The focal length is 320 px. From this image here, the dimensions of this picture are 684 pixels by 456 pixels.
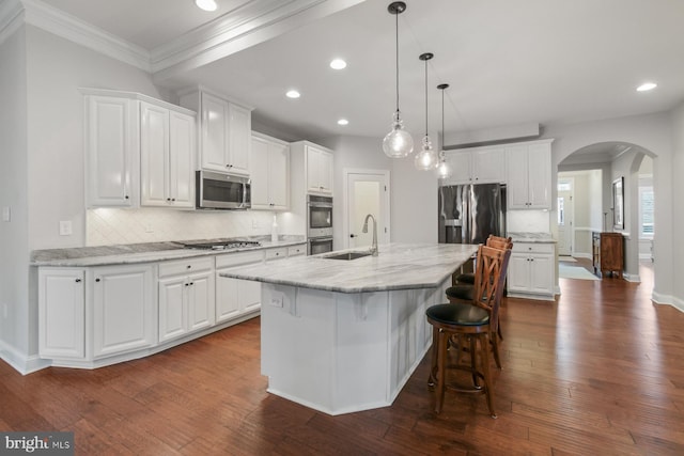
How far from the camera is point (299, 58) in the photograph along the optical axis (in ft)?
9.73

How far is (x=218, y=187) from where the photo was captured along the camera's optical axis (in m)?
3.75

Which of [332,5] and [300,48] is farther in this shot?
[300,48]

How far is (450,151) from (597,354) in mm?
3685

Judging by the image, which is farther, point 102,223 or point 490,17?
point 102,223

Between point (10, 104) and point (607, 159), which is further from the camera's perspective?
point (607, 159)

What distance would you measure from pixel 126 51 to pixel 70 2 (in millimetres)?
615

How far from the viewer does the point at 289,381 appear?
2.16 metres

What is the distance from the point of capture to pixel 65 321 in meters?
2.59

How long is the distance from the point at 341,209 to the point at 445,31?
3.33 meters

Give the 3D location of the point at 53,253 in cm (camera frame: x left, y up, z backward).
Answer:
(240, -21, -271)

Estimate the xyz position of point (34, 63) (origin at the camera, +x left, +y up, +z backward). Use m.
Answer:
(2.48, 1.33, -2.62)

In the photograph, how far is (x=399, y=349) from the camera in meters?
2.25

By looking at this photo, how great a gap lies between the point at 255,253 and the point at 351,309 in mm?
2201

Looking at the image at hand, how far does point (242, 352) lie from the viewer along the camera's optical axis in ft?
9.75

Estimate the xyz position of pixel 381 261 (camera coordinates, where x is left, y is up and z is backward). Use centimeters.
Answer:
(-31, -26, -258)

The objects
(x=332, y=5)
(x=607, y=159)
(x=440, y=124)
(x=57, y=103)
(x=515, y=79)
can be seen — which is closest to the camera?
(x=332, y=5)

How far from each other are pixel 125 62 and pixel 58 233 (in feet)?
5.73

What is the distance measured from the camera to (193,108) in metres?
3.56

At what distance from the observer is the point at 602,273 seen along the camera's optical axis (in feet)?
21.9

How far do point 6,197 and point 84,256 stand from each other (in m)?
0.81

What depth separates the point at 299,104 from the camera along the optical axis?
4.16 m

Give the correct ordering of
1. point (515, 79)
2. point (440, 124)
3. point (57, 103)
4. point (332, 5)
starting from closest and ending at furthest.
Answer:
point (332, 5), point (57, 103), point (515, 79), point (440, 124)
